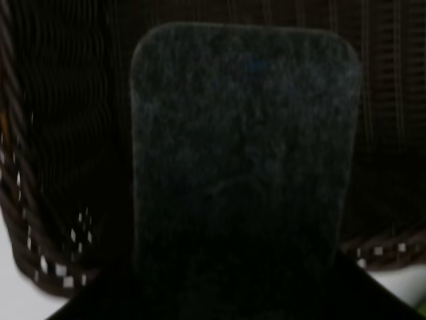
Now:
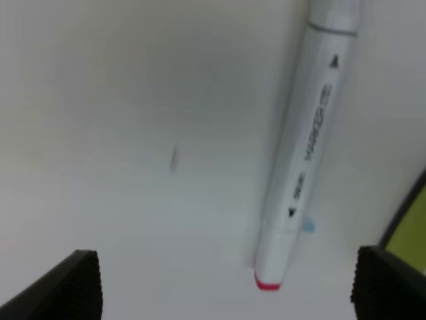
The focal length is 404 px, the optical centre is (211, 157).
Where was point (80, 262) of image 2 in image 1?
on the gripper
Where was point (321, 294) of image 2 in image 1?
out of view
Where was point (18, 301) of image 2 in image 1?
on the gripper
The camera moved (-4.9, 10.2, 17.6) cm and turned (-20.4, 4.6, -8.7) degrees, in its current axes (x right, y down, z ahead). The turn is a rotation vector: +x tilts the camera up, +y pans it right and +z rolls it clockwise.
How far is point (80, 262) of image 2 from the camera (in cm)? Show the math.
In image 1: it moves with the camera, so can't triangulate
Depth by eye ~ 10.4 cm
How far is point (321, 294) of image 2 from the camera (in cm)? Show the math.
In image 1: out of view, so can't triangulate
Depth by eye ~ 20.5 cm
